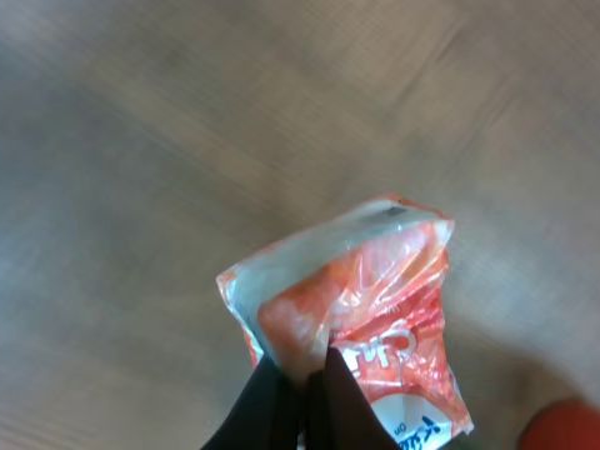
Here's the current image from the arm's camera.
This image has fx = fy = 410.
what is distance between point 49,68 and point 556,199
Give it in centimetres. Number only.
21.1
How much is the distance from point 549,426 to point 419,63 (centimetres)? Number only.
19.6
I want to know how far point 349,41 is from point 490,51. Give it in centimetres. Number only.
5.9
